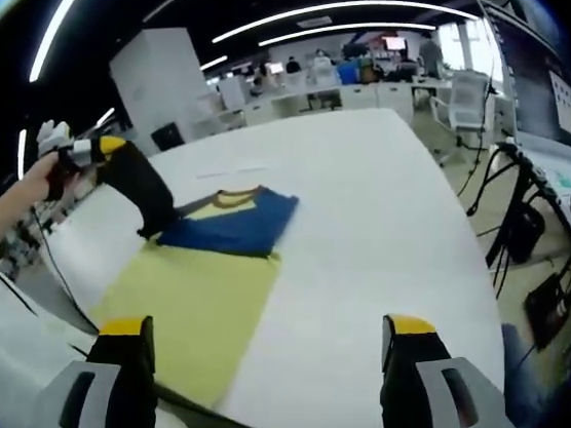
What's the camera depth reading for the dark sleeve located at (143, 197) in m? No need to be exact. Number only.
0.37
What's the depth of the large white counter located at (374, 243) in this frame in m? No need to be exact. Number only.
0.30
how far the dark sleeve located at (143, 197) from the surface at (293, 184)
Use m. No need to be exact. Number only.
0.33
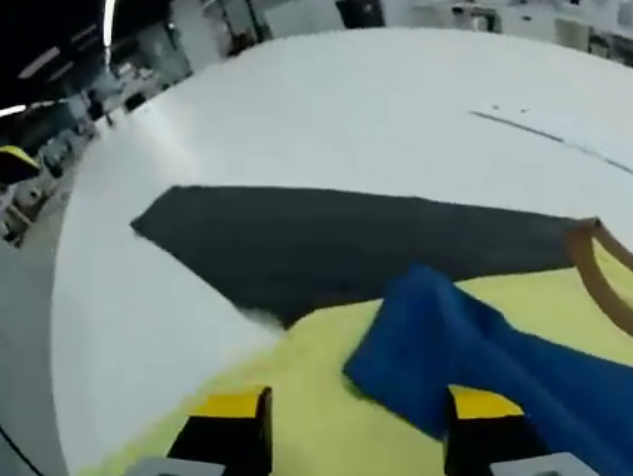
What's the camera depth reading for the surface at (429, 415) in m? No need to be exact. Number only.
0.13
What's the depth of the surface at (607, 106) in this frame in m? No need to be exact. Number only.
0.28
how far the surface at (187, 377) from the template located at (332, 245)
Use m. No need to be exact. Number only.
0.14
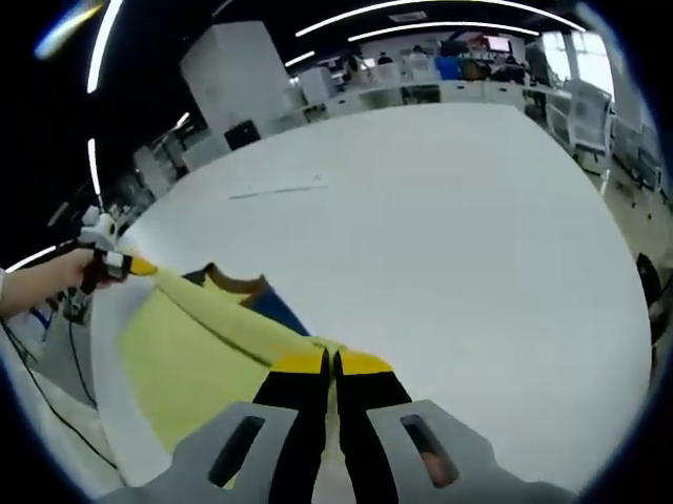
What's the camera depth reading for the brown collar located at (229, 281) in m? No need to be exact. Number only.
0.25
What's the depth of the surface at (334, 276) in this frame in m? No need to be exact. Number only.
0.20
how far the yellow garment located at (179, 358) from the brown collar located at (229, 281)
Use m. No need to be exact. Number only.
0.11
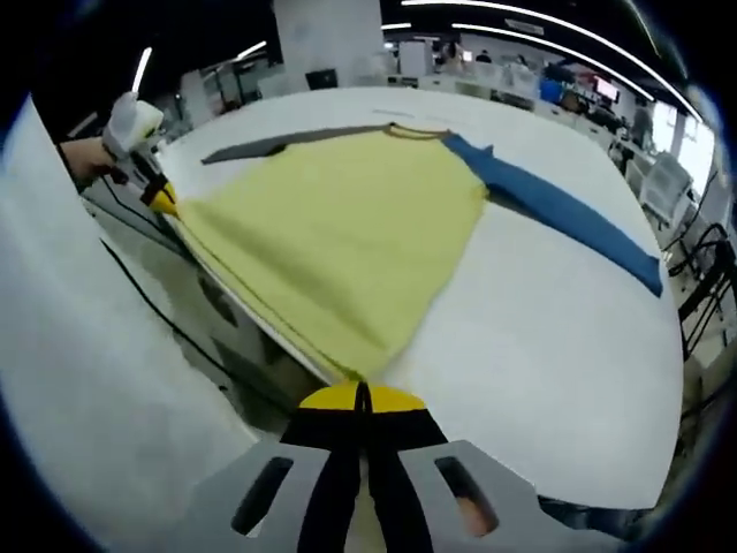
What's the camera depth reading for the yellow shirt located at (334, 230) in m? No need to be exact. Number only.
0.22
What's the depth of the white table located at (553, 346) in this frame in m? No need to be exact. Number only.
0.13
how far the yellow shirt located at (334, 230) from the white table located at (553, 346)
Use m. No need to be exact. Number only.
0.21
